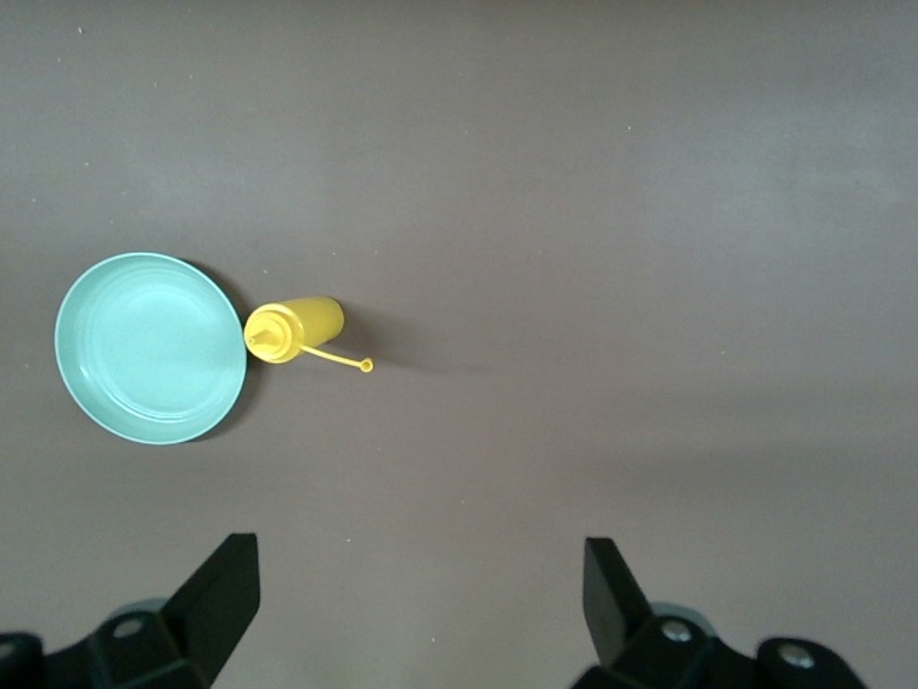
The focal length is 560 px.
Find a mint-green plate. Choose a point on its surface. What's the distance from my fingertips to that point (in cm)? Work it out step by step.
Where the fingertips would meet: at (426, 549), depth ≈ 16.4 cm
Mint-green plate: at (148, 333), depth ≈ 58.0 cm
Forward = object depth - fingertip depth = 58.0 - 16.4 = 41.6 cm
Right of the fingertips ≈ -32.0 cm
Down from the fingertips ≈ -7.4 cm
Straight-line distance = sqrt(forward^2 + right^2 + down^2) = sqrt(41.6^2 + (-32.0)^2 + (-7.4)^2) = 53.0 cm
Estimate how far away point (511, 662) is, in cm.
62.9
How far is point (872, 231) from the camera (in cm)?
54.4
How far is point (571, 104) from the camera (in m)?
0.54
